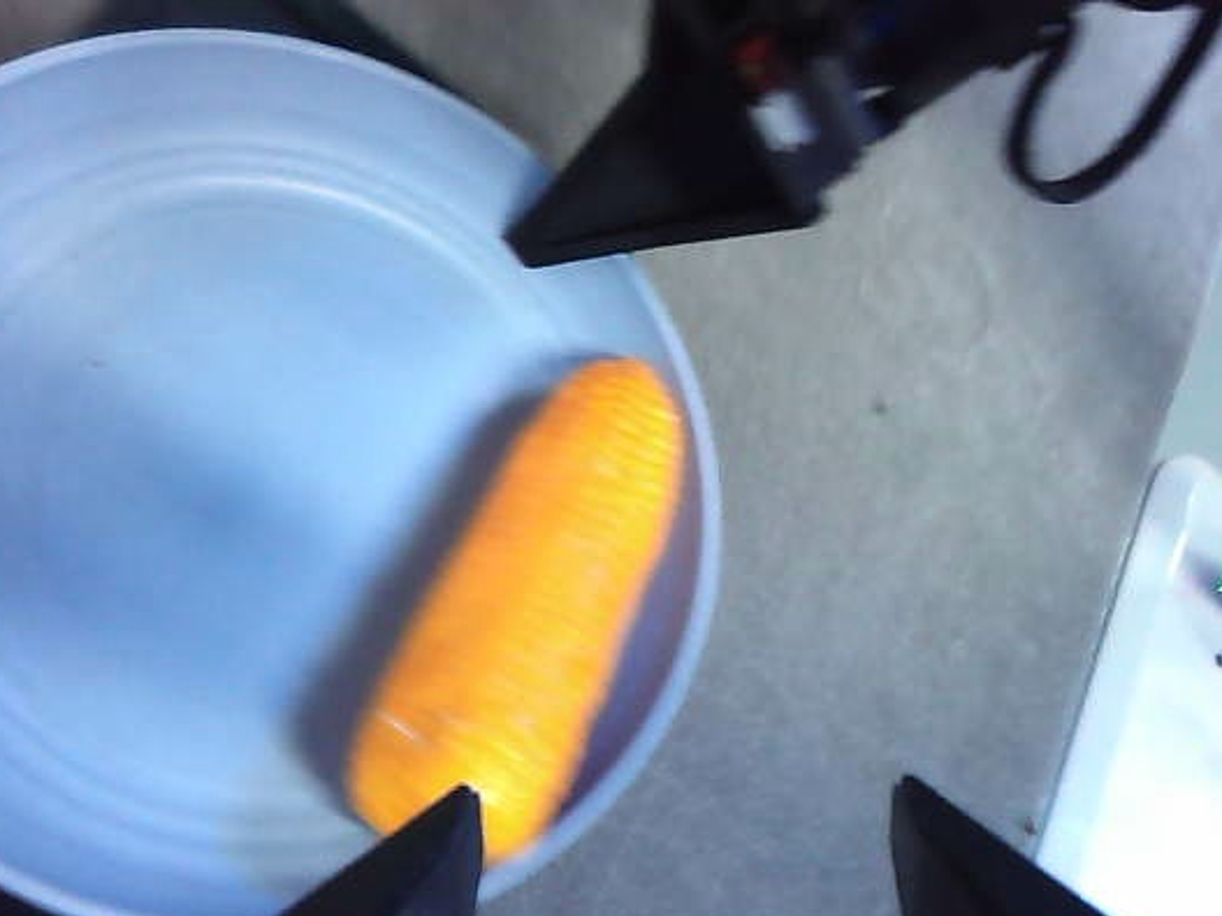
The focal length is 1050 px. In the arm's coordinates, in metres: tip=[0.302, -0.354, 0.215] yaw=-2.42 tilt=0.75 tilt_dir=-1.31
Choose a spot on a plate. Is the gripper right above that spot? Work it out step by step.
Plate: pixel (165, 441)
Going straight down, the gripper lands at: (426, 856)
Error right in the image ≈ -0.076 m
Error up in the image ≈ 0.097 m
Image right, in the arm's axes = (cos(yaw), sin(yaw)) = (cos(-2.42), sin(-2.42)) = (-0.751, -0.661)
Image up, in the arm's axes = (-sin(yaw), cos(yaw)) = (0.661, -0.751)
Move = error right × image right + error up × image up = -0.076 × (-0.751, -0.661) + 0.097 × (0.661, -0.751) = (0.121, -0.023) m
Target = tip + move = (0.302, -0.354) + (0.121, -0.023) = (0.423, -0.377) m
Length of the move = √(0.121² + (-0.023)²) = 0.123 m
Lined up (within 0.02 m)? 0.123 ≥ 0.02, so no
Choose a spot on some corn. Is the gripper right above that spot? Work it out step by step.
Corn: pixel (522, 606)
Going straight down, the gripper lands at: (426, 856)
Error right in the image ≈ 0.009 m
Error up in the image ≈ 0.057 m
Image right, in the arm's axes = (cos(yaw), sin(yaw)) = (cos(-2.42), sin(-2.42)) = (-0.751, -0.661)
Image up, in the arm's axes = (-sin(yaw), cos(yaw)) = (0.661, -0.751)
Move = error right × image right + error up × image up = 0.009 × (-0.751, -0.661) + 0.057 × (0.661, -0.751) = (0.031, -0.049) m
Target = tip + move = (0.302, -0.354) + (0.031, -0.049) = (0.333, -0.403) m
Length of the move = √(0.031² + (-0.049)²) = 0.058 m
Lined up (within 0.02 m)? 0.058 ≥ 0.02, so no
